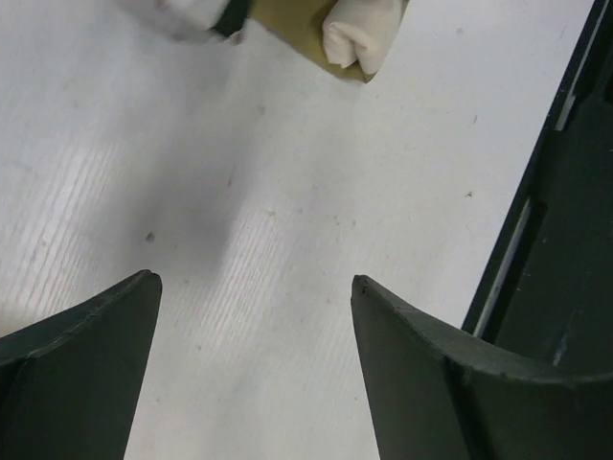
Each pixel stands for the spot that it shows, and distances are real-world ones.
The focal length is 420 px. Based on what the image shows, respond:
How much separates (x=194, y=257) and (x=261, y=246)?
39mm

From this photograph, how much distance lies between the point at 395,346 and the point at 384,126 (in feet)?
0.627

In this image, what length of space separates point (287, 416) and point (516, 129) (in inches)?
9.84

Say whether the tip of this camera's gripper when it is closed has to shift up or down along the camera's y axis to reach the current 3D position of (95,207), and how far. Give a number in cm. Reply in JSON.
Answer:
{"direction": "up", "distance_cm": 3.1}

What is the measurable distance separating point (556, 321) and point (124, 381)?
335 millimetres

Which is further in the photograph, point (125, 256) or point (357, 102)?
point (357, 102)

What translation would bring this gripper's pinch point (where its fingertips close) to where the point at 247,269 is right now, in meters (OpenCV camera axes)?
(-0.015, 0.004, 0.091)

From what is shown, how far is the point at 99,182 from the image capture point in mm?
204

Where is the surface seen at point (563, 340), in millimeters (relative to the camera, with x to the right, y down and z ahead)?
(201, 87, 341)

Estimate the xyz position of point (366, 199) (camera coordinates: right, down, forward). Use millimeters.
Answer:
(37, -19, 264)

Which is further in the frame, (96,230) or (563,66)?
(563,66)

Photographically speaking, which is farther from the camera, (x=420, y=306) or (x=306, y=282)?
(x=420, y=306)

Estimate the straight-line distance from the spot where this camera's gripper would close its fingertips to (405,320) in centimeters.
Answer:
6.5

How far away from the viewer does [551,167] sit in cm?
32.8

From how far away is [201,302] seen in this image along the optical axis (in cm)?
23.1

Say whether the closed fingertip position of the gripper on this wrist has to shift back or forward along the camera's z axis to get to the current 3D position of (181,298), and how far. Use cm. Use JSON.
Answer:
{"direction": "forward", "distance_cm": 7.8}

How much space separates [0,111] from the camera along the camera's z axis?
18.4 centimetres

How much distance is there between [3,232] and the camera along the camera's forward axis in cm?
18.9

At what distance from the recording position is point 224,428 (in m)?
0.243

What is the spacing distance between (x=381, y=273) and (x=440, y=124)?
0.344 feet

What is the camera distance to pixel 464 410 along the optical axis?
2.55 inches

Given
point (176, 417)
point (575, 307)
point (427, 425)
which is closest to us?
point (427, 425)

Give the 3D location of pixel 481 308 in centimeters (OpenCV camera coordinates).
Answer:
(12.6, 5.7, 31.1)

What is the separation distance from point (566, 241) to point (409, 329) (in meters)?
0.298

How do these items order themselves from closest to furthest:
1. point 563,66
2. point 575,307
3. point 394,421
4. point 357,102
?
point 394,421 < point 357,102 < point 563,66 < point 575,307

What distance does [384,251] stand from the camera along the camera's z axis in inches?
10.77

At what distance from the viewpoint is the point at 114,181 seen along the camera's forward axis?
0.679 ft
